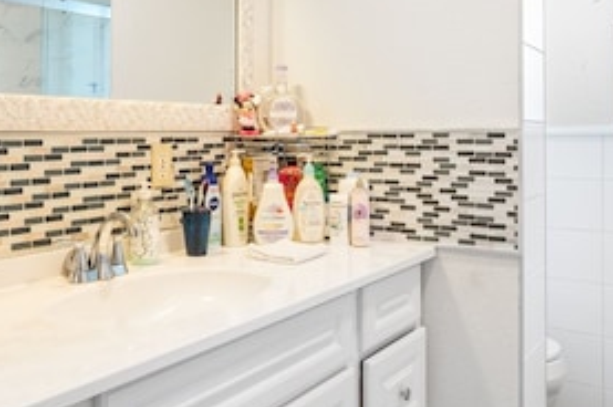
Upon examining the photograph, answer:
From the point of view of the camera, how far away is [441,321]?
1795mm

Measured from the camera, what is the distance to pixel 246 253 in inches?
67.1

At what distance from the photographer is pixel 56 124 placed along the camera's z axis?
136cm

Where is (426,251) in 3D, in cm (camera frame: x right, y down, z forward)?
(32, 12, 174)

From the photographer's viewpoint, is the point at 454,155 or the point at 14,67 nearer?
the point at 14,67

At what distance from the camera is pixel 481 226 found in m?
1.72

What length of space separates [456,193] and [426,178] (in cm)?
10

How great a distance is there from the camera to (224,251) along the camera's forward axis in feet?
5.69

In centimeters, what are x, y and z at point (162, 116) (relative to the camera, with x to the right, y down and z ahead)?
(-38, -24, 164)

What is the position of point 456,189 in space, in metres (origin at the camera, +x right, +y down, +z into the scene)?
(0.40, -0.05, 1.73)

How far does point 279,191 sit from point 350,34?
1.72ft

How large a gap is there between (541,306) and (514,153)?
48 cm

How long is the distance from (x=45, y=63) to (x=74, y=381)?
80 centimetres

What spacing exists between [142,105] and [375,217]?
74 cm

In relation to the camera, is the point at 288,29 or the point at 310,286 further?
the point at 288,29

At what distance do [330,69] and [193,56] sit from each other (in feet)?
1.40

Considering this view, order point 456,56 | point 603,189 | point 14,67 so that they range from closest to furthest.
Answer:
point 14,67 → point 456,56 → point 603,189

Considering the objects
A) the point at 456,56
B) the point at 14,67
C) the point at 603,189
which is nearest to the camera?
the point at 14,67

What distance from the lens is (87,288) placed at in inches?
52.3

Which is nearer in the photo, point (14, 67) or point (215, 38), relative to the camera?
point (14, 67)

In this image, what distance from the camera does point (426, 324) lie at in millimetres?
1815

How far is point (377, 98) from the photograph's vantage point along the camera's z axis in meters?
1.84

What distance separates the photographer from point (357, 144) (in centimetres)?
188
